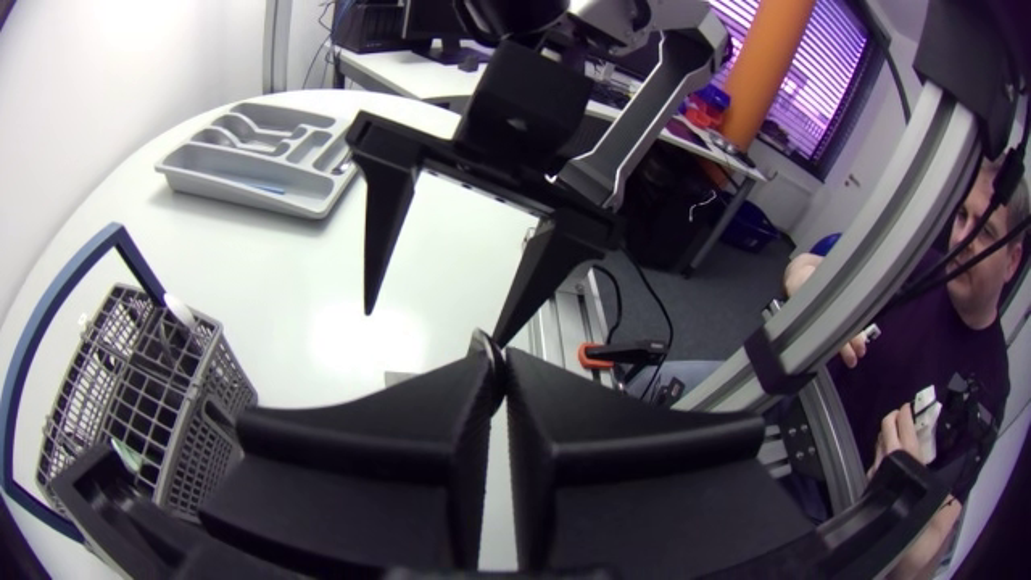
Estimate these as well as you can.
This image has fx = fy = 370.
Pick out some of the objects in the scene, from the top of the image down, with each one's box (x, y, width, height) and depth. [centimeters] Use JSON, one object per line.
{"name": "black computer monitor", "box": [403, 0, 87, 64], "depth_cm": 102.7}
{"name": "orange pillar", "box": [720, 0, 95, 150], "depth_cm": 158.4}
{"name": "white desk", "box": [333, 47, 434, 224], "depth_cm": 104.7}
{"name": "white desk", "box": [0, 90, 536, 479], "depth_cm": 38.4}
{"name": "gray cutlery tray", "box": [156, 103, 202, 116], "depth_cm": 47.7}
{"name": "orange black clamp", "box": [578, 340, 91, 43], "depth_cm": 37.1}

